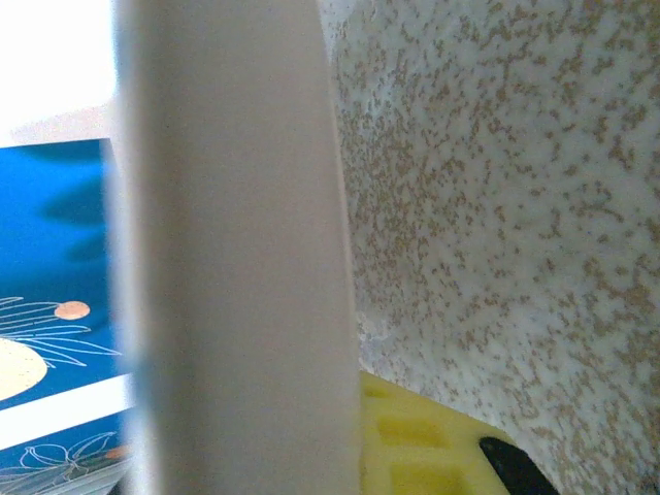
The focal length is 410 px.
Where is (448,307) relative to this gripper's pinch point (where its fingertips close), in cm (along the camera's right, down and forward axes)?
(3.9, -1.3, 4.4)

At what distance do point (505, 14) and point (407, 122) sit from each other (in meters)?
0.048

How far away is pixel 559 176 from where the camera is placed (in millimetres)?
90

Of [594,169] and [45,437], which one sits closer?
[594,169]

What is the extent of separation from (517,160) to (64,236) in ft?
1.382

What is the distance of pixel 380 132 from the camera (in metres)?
0.156

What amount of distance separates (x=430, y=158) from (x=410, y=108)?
19 mm

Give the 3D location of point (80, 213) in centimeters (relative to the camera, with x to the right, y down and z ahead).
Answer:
(-23.4, -3.2, 38.0)

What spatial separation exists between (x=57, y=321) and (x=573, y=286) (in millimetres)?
542

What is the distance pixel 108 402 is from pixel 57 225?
40.4 centimetres

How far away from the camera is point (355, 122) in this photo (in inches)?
6.79

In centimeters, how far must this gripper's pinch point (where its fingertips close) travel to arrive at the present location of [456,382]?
6.5

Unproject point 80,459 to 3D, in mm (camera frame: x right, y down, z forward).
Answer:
(-476, 409, 773)

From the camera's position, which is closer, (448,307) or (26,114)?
(448,307)

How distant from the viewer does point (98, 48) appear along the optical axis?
0.286 metres

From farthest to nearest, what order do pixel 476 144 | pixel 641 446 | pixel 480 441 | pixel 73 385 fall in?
pixel 73 385 → pixel 476 144 → pixel 641 446 → pixel 480 441

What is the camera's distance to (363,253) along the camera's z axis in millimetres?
191

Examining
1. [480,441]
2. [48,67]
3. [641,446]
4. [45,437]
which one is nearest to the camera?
[480,441]

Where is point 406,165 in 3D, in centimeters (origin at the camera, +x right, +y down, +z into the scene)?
(2.8, -2.9, 14.5)

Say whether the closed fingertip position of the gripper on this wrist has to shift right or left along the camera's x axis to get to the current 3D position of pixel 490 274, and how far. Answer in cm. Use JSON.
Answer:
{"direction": "right", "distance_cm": 4.5}

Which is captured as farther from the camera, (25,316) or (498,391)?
(25,316)

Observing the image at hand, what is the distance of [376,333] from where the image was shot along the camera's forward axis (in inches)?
7.61

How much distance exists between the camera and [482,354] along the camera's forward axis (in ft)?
0.410

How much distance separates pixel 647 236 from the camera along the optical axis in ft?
0.245

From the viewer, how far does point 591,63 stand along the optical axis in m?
0.079

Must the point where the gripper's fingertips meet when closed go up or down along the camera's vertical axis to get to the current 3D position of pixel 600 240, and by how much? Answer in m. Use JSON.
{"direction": "up", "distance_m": 0.035}

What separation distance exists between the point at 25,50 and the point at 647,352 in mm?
361
